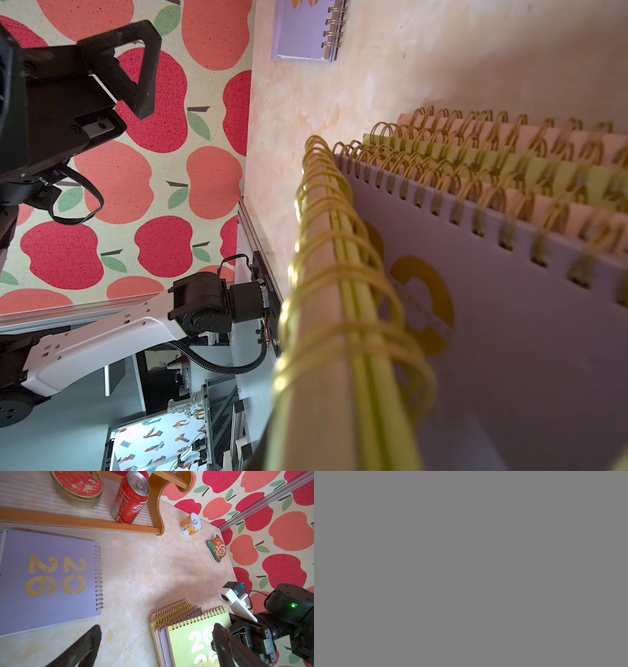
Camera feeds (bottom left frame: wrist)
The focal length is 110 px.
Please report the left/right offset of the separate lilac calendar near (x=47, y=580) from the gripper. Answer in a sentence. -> Relative to the jaws, the side-to-side position of the separate lilac calendar near (x=47, y=580) is 18.2cm to the left.
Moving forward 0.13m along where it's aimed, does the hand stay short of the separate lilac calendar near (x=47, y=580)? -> no
